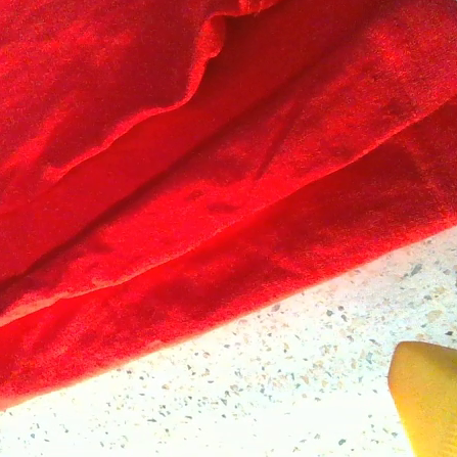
the move, not forward, that aims the claw at the red cloth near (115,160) (centimetres)?
=> Left: 3.3 cm, up: 1.4 cm.
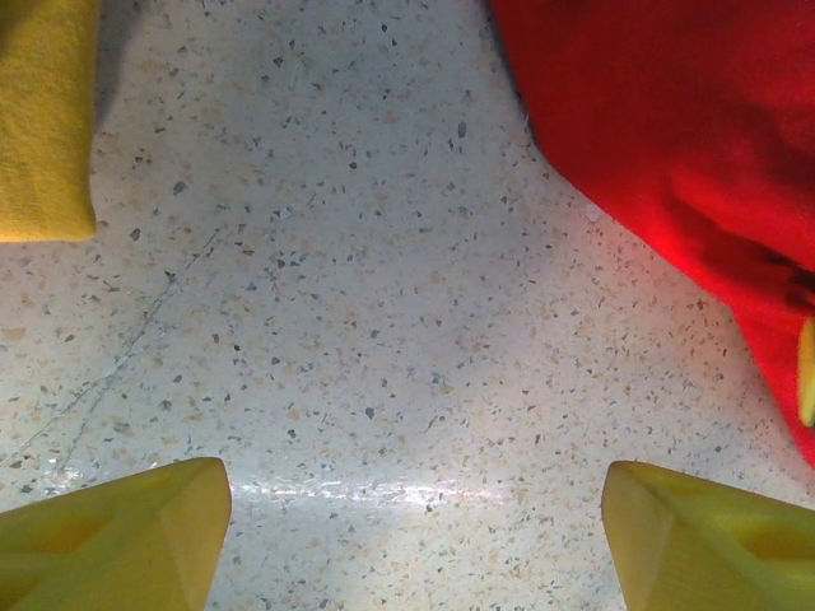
the move, not forward, that aims the claw at the red cloth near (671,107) (centimetres)?
=> Right: 8.3 cm, up: 5.7 cm.
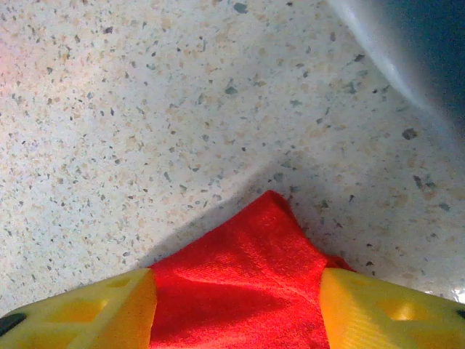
the move, not forward, that aims the claw at the red cloth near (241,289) (centimetres)?
=> Right: 0.2 cm, down: 1.4 cm.
